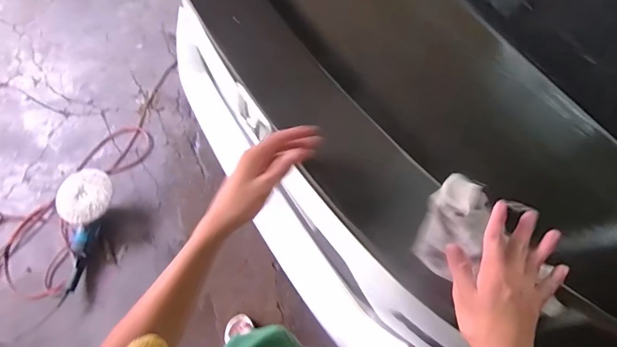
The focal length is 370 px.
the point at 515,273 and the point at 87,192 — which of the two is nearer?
the point at 515,273

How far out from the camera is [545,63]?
0.602 m

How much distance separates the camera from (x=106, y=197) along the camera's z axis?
134.1 cm

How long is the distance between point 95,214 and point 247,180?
1.163 m

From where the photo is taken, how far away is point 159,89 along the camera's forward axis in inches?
66.49

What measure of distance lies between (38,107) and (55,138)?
15.1 centimetres

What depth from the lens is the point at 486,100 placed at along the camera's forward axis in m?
0.706

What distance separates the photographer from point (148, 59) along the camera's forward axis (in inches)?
69.23

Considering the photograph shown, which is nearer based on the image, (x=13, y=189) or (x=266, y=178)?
(x=266, y=178)

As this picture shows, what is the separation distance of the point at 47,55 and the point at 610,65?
2.093 meters

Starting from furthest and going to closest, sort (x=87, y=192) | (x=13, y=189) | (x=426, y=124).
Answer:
(x=13, y=189), (x=87, y=192), (x=426, y=124)

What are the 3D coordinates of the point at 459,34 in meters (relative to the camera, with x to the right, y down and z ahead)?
(0.279, -0.257, 0.684)

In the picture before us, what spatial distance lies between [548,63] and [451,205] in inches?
13.08

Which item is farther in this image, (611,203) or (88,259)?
(88,259)

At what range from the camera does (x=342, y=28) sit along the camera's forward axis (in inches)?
26.63

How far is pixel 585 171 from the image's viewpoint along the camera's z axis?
614 millimetres

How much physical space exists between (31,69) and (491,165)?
77.45 inches

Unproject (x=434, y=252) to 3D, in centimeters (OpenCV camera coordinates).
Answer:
(15.2, 9.5, 44.7)

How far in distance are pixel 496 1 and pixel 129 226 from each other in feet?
4.476

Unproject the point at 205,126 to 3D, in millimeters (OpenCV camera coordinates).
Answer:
(-314, -143, 1129)

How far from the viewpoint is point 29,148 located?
1.518 m

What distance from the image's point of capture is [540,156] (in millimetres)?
666

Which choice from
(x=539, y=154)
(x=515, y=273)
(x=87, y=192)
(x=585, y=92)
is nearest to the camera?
(x=515, y=273)
